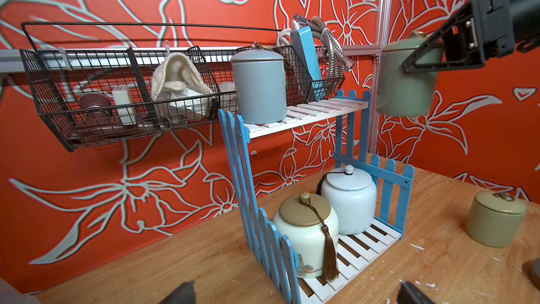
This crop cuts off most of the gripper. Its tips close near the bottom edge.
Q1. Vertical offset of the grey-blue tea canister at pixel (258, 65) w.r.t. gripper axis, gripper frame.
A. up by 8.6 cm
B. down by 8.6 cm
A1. A. up by 8.6 cm

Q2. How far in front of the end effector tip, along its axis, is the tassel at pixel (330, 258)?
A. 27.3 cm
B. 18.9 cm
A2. B. 18.9 cm

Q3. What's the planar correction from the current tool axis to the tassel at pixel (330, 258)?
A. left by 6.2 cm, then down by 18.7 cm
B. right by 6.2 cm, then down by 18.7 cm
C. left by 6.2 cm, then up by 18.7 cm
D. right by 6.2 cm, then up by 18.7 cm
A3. B. right by 6.2 cm, then down by 18.7 cm

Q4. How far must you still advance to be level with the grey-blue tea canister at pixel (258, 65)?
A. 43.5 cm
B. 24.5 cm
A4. B. 24.5 cm

